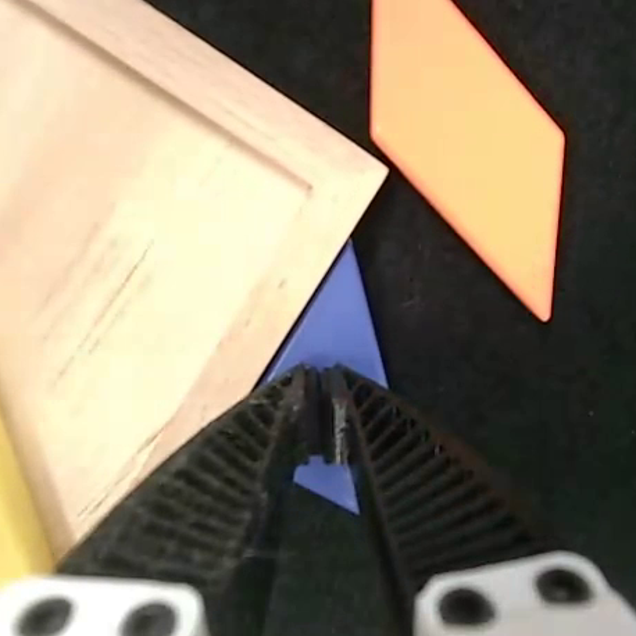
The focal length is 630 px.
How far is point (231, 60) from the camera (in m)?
0.12
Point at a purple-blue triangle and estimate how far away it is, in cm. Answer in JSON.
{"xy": [335, 332], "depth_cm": 12.9}
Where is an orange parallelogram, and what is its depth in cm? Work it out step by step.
Location: (467, 134)
Edges: (416, 186), (527, 92)
Apparent size = sqrt((527 - 416)^2 + (186 - 92)^2) = 145 px
Real size: about 2.7 cm
Depth = focal length * real size / apparent size = 630 * 2.7 / 145 = 11.7 cm
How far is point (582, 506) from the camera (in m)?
0.14
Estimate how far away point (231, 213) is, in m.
0.12
